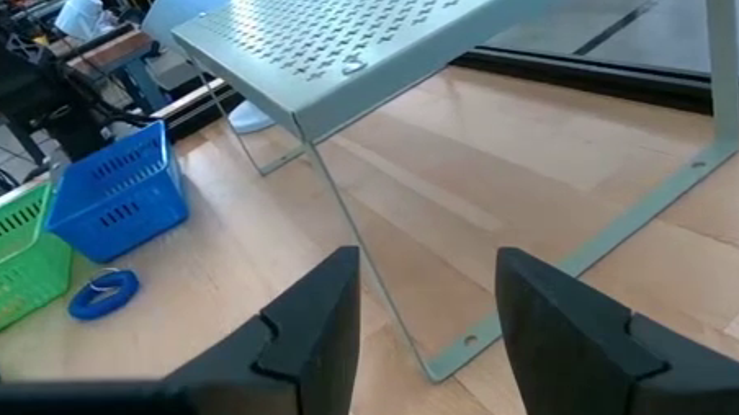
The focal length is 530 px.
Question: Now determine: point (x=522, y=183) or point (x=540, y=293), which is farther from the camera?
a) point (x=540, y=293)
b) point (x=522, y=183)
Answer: b

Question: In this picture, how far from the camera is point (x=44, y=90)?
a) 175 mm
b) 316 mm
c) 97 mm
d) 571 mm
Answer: d

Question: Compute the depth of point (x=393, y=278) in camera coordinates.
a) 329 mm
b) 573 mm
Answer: a

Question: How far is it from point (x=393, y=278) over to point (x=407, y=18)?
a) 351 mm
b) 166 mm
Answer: b

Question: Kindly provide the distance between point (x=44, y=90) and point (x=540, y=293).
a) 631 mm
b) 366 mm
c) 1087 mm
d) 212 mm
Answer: a

